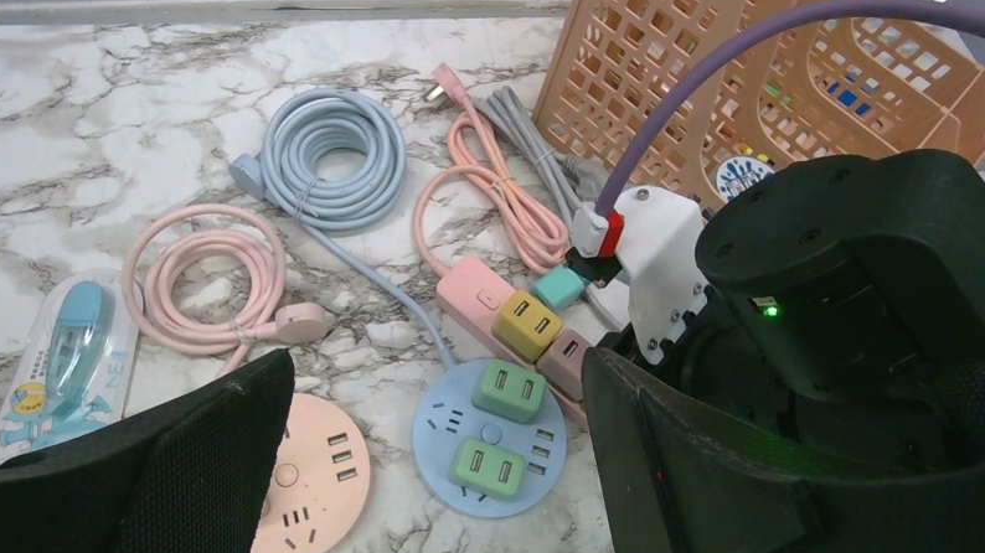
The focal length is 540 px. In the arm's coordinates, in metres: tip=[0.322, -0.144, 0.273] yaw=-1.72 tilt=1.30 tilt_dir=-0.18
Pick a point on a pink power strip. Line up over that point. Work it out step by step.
Pink power strip: pixel (475, 291)
Spot straight below the gripper: (409, 466)
Error right in the picture ≈ 0.045 m
Error up in the picture ≈ 0.125 m
Picture right, in the arm's axes = (cos(yaw), sin(yaw)) = (cos(-1.72), sin(-1.72)) = (-0.149, -0.989)
Picture up, in the arm's axes = (-sin(yaw), cos(yaw)) = (0.989, -0.149)
Move = error right * picture right + error up * picture up = 0.045 * (-0.149, -0.989) + 0.125 * (0.989, -0.149) = (0.117, -0.063) m
Target = tip + move = (0.322, -0.144) + (0.117, -0.063) = (0.439, -0.207) m
Length of the move = sqrt(0.117^2 + (-0.063)^2) = 0.133 m
Lined up already (within 0.02 m)? 0.133 >= 0.02, so no
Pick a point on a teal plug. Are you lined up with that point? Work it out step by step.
Teal plug: pixel (558, 287)
Spot straight below the gripper: (409, 466)
Error right in the picture ≈ 0.107 m
Error up in the picture ≈ 0.126 m
Picture right, in the arm's axes = (cos(yaw), sin(yaw)) = (cos(-1.72), sin(-1.72)) = (-0.149, -0.989)
Picture up, in the arm's axes = (-sin(yaw), cos(yaw)) = (0.989, -0.149)
Move = error right * picture right + error up * picture up = 0.107 * (-0.149, -0.989) + 0.126 * (0.989, -0.149) = (0.109, -0.125) m
Target = tip + move = (0.322, -0.144) + (0.109, -0.125) = (0.431, -0.269) m
Length of the move = sqrt(0.109^2 + (-0.125)^2) = 0.166 m
Lined up (within 0.02 m)? 0.166 >= 0.02, so no
